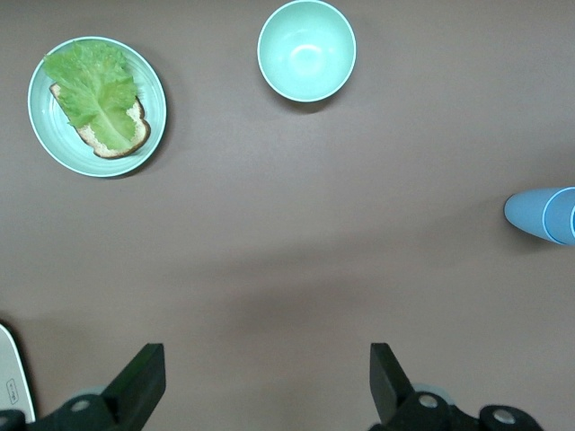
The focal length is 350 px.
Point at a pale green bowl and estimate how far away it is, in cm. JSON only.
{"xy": [306, 44], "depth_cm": 50.9}
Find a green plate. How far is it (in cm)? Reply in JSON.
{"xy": [57, 135], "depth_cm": 52.2}
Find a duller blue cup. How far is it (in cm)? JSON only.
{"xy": [542, 211], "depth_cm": 46.2}
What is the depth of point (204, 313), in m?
0.572
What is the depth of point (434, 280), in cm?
56.9
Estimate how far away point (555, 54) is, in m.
0.526
